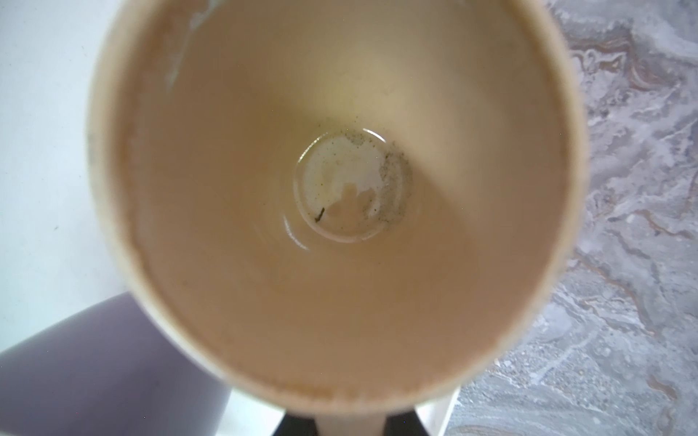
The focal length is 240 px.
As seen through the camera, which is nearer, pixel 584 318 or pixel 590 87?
pixel 590 87

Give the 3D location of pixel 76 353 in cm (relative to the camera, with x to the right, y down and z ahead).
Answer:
(-9.2, 4.4, 8.2)

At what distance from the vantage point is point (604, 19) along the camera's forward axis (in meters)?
0.13

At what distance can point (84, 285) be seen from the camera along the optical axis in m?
0.14

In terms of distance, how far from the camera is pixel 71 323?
0.09m

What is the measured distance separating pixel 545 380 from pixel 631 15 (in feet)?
0.70

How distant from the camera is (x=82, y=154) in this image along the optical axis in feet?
0.43

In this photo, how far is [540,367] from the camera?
0.547 feet

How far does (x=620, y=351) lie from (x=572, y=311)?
0.05 m

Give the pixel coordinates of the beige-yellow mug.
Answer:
[340,189]

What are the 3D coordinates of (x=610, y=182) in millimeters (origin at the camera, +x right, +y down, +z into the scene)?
(156, -17, 147)

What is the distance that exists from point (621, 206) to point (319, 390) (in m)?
0.20

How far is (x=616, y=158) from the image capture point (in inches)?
5.68

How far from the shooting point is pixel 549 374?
0.17 meters

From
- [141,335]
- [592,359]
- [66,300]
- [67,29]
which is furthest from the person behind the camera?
[592,359]

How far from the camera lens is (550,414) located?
0.17 metres

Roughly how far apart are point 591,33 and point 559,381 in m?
0.20

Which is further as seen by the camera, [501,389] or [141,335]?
[501,389]
